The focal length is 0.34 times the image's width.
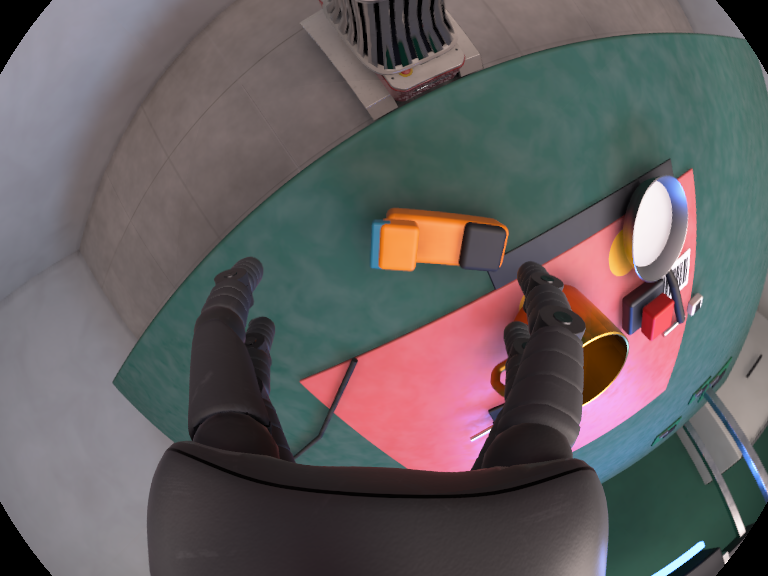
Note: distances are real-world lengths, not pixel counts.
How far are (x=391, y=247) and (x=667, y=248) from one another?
1.574 feet

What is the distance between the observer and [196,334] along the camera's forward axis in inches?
2.57

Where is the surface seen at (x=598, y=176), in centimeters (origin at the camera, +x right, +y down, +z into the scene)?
(28.4, -14.7, 24.7)

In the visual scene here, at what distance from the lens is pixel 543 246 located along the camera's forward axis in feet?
0.964

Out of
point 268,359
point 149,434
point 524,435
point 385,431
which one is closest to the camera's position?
point 524,435

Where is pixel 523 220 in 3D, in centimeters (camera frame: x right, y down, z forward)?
(17.0, -8.2, 28.5)

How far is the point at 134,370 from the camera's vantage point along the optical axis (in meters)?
0.473

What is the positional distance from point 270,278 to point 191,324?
0.207m

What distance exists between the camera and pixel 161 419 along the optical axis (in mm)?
583

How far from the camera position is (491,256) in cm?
25.1

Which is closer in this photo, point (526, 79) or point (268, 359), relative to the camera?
point (268, 359)

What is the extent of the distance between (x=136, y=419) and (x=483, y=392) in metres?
2.359

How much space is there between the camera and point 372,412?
17.38 inches

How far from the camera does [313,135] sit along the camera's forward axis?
0.925 meters

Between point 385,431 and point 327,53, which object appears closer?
point 385,431

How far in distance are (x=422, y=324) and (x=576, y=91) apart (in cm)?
38.0

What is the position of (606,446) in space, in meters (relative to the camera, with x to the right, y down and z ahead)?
(0.822, 0.585, 0.604)

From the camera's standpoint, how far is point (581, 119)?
217mm

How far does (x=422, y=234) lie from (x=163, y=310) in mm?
468

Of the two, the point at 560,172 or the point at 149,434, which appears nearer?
the point at 560,172

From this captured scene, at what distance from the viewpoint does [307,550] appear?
0.059 feet

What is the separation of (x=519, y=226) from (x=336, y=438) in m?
0.527

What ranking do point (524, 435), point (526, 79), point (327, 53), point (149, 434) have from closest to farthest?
1. point (524, 435)
2. point (526, 79)
3. point (327, 53)
4. point (149, 434)
